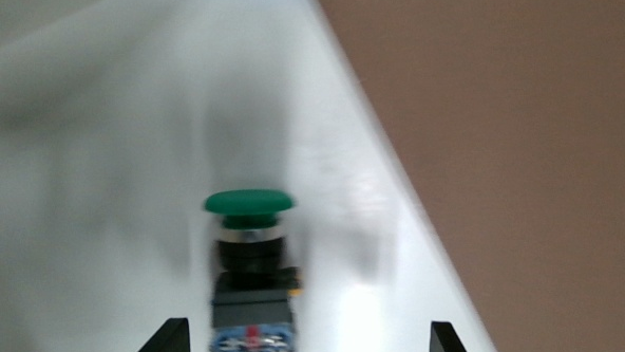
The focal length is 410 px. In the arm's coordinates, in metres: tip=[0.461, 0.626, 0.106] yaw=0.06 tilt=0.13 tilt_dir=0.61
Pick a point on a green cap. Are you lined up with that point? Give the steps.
Green cap: pixel (247, 209)
Where the gripper would land: (308, 288)
Error right in the picture ~ -0.028 m
Error up in the picture ~ 0.046 m
Picture right, in the arm's axes = (cos(yaw), sin(yaw)) = (cos(0.06), sin(0.06)) = (0.998, 0.060)
Picture up, in the arm's axes = (-sin(yaw), cos(yaw)) = (-0.060, 0.998)
Move = error right * picture right + error up * picture up = -0.028 * (0.998, 0.060) + 0.046 * (-0.060, 0.998) = (-0.031, 0.044) m
Target = tip + move = (0.461, 0.626) + (-0.031, 0.044) = (0.430, 0.670) m
Distance to move = sqrt((-0.031)**2 + 0.044**2) = 0.054 m
Lined up (within 0.02 m)? 0.054 >= 0.02, so no
